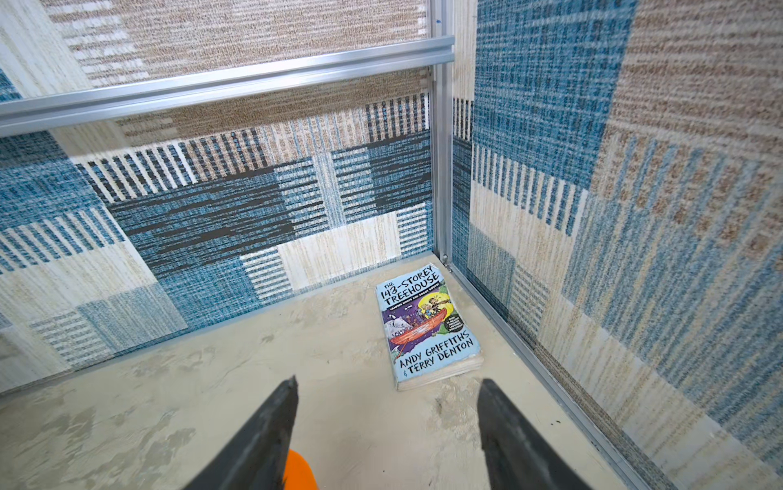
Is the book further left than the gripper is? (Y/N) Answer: N.
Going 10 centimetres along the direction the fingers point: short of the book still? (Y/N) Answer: Y.
